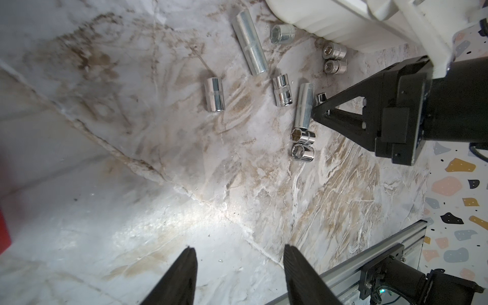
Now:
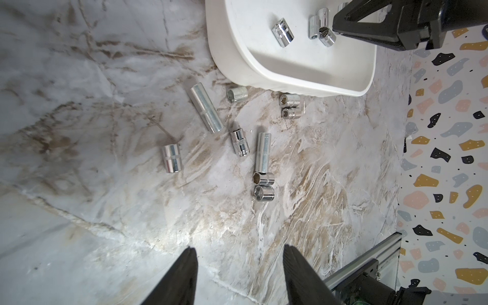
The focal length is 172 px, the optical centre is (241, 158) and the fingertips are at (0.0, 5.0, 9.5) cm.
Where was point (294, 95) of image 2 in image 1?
[339, 45]
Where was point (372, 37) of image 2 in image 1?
out of view
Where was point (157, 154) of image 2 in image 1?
[197, 92]
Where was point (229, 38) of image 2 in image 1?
out of view
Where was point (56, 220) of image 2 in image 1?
[95, 149]
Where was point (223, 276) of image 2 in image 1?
[257, 238]
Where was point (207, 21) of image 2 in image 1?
out of view
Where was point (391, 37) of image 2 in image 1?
out of view
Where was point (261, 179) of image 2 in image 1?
[301, 136]
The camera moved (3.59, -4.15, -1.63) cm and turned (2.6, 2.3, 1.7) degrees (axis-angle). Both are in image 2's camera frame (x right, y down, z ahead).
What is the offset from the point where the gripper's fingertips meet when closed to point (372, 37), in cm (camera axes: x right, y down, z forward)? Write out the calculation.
In image 1: out of view, so can't triangulate
Estimated depth ≈ 18.5 cm
Right of the camera ≈ 14.1 cm
Down from the camera ≈ -12.2 cm
Offset = (right, down, depth) − fingertips = (14.1, -12.2, 18.5) − (0.0, 5.0, 9.5) = (14.1, -17.2, 9.0) cm
Between the fingers? no
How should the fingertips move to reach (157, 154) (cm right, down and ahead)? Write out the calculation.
In image 1: (197, 92)
Lens distortion: small
Corrected for the turn = (197, 92) rotated by (-2.6, -2.3, -1.7) degrees = (189, 102)
Disparity in y = 102 − 154 = -52 px
Pixels from centre = 102 − 158 = -56 px
Depth = (focal length × move down − pixels from centre × move ahead) / disparity = (172 × (-4.15) − (-56) × (-1.63)) / (-52) = (-713.8 − 91.28) / (-52) = -805.08 / (-52) = 15.5 cm
Right of the camera = (x − centre x) × depth / focal length = (157 − 241) × 15.5 / 172 = -7.6 cm
Down from the camera = (y − centre y) × depth / focal length = (154 − 158) × 15.5 / 172 = -0.4 cm
Offset = (right, down, depth) − fingertips = (-7.6, -0.4, 15.5) − (0.0, 5.0, 9.5) = (-7.6, -5.4, 6.0) cm
Between the fingers? no
